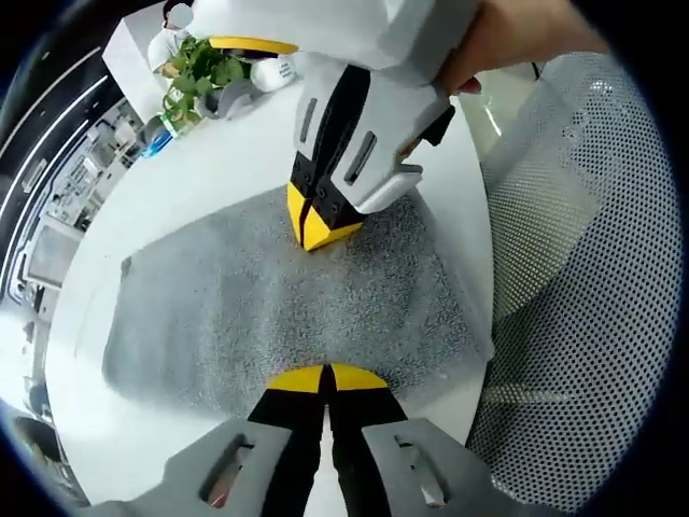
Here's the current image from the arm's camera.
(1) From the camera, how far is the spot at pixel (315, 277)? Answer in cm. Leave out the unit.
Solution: 14.5
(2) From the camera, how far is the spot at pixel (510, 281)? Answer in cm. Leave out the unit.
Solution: 11.9
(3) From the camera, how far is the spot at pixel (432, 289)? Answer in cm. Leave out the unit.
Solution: 12.6
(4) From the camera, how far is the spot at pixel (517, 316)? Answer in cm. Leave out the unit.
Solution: 10.4
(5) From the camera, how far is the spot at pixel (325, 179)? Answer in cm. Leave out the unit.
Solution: 11.1
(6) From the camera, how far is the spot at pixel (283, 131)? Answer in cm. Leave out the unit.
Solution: 29.3
